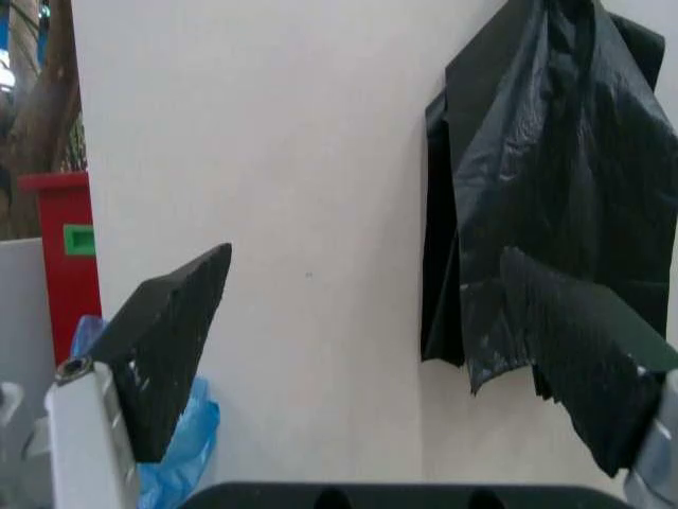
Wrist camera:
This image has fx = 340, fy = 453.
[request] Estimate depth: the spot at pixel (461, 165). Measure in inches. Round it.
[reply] About 14 in
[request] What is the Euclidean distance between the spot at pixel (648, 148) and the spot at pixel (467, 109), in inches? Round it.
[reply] About 8 in
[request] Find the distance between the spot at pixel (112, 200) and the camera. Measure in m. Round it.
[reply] About 0.56 m
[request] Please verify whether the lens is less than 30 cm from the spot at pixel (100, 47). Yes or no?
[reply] No
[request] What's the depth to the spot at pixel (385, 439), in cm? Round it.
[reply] About 59 cm
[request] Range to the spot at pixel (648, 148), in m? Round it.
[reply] About 0.39 m
